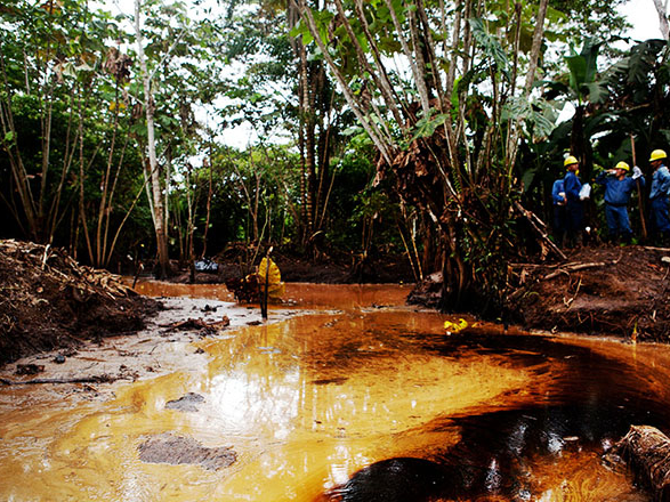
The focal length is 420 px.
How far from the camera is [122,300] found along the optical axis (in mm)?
4628

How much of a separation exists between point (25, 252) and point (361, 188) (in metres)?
9.91

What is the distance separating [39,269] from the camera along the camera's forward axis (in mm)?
3740

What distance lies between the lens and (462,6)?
15.0 feet

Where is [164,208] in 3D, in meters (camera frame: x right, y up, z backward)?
(-4.62, 1.17, -11.70)

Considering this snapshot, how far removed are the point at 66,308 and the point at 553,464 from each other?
373cm

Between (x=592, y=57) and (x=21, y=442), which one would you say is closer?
(x=21, y=442)

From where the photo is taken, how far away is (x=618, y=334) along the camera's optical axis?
3.79 m

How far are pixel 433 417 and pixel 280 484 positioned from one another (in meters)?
0.89

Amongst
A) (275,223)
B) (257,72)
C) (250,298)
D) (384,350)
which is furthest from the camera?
(275,223)

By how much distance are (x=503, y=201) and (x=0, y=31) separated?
747 centimetres

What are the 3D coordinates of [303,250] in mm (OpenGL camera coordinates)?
(-886, 17, -11926)

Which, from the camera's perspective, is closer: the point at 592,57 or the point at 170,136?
the point at 592,57

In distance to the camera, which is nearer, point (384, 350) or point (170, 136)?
point (384, 350)

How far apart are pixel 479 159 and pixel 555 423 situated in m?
3.69

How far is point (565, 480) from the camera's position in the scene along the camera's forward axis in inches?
56.5

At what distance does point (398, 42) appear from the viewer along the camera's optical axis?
5.69 m

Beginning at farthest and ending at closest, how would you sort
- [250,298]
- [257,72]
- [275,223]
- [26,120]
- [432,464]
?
[275,223] > [257,72] > [26,120] > [250,298] > [432,464]

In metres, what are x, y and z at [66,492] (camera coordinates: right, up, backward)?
(-0.85, -0.77, -1.38)

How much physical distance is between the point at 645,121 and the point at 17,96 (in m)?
12.8

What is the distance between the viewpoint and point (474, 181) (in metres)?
4.88

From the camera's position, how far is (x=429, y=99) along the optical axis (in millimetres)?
5031

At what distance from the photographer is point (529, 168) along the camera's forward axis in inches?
287
